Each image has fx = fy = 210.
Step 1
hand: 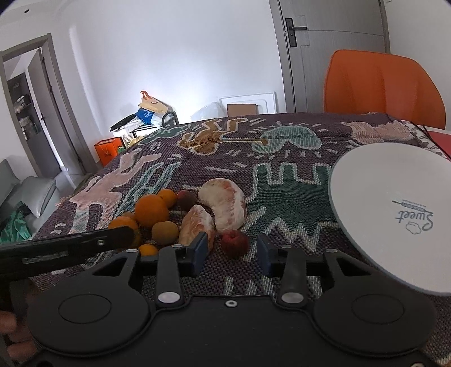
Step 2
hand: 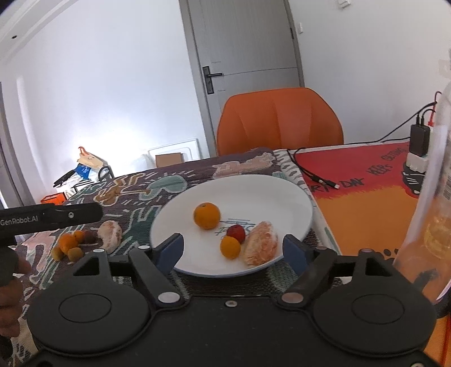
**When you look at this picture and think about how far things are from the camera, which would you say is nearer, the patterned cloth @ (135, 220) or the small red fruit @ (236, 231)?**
The small red fruit.

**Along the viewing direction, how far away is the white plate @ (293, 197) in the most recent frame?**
About 0.274m.

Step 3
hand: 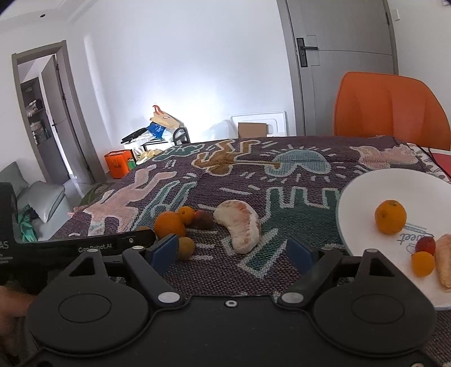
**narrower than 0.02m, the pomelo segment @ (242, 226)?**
No.

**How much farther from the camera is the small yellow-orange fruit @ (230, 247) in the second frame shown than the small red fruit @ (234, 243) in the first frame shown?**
0.058m.

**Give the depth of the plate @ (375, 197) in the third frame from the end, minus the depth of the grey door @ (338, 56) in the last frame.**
-1.001m.

